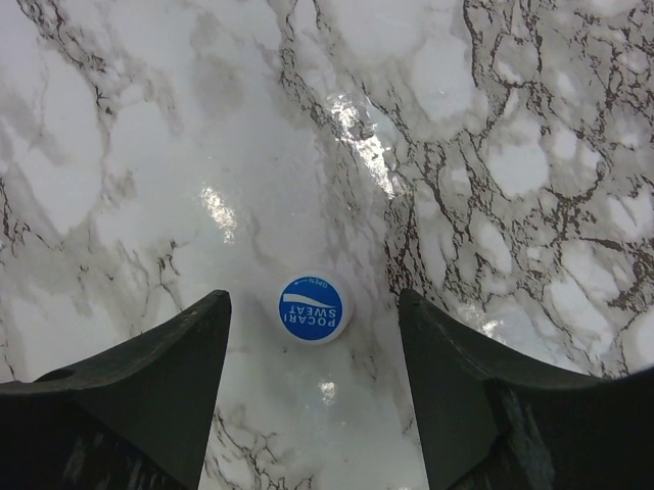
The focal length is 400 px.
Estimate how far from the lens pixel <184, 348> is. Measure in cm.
10.3 centimeters
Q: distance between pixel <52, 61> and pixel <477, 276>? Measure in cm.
20.8 centimeters
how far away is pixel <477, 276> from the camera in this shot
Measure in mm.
158 millimeters
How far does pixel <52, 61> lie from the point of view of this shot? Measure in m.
0.180 meters
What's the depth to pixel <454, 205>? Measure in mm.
157 millimeters
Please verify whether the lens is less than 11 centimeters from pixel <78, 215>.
no
